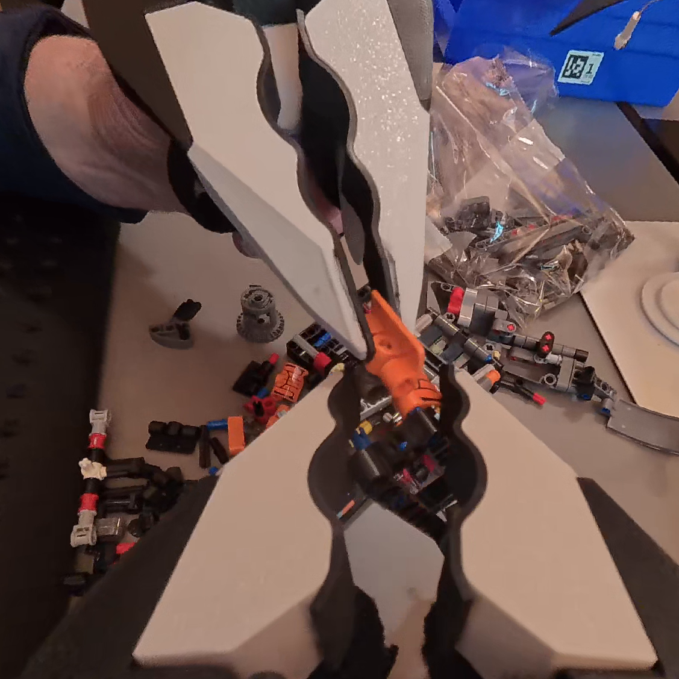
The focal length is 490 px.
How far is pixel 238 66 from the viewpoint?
0.459 ft

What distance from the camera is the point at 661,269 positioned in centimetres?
38.7

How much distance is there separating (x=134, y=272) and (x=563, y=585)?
1.105 feet

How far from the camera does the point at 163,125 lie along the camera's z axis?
0.135m

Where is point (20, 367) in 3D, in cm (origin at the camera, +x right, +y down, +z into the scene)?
(-15.8, 1.9, 26.8)

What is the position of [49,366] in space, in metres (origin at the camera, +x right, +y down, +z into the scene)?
(-0.146, 0.019, 0.270)

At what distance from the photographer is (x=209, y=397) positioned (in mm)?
286

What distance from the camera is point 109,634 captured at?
6.3 centimetres

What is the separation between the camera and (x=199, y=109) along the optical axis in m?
0.135

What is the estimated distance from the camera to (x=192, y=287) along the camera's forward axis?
34.3 centimetres

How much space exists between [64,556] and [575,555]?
0.731ft

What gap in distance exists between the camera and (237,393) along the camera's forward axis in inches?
11.31

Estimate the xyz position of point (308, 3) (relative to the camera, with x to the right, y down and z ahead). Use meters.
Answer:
(-0.007, -0.093, 0.162)

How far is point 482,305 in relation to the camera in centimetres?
31.8
